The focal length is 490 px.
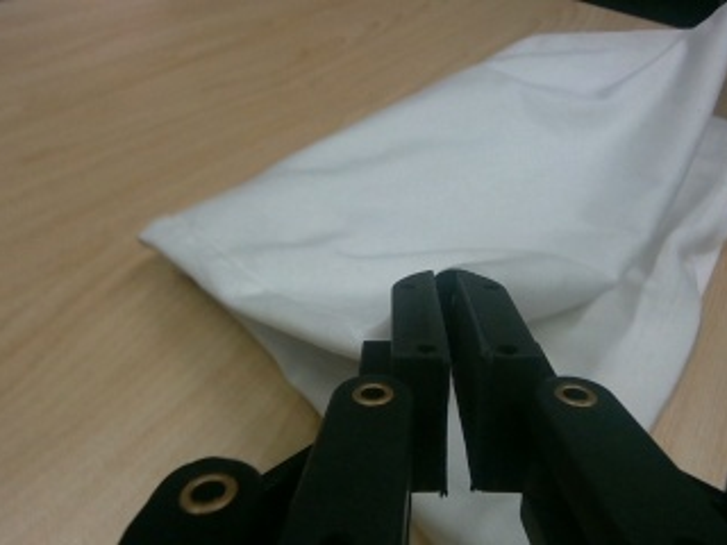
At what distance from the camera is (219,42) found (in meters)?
0.394

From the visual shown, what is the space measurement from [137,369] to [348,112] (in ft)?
0.690

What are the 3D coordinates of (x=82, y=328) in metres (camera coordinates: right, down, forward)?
(-0.106, 0.021, 0.193)

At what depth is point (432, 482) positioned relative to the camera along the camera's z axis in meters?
0.076

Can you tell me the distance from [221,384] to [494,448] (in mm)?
125

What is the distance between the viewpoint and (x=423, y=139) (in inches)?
10.13

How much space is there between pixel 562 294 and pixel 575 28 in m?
0.396

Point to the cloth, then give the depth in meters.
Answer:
(482,194), 0.230 meters

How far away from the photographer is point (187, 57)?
1.217 ft

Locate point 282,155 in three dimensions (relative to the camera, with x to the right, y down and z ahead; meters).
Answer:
(-0.045, -0.066, 0.282)

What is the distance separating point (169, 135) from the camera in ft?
0.962

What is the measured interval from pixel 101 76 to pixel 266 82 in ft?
0.366

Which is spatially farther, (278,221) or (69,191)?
(69,191)

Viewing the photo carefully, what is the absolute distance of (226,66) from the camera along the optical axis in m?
0.363

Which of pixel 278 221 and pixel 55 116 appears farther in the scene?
pixel 55 116

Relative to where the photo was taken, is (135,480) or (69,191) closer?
(135,480)

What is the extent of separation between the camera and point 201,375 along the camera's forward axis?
0.180 metres

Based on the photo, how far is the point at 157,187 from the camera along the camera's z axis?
0.257 meters
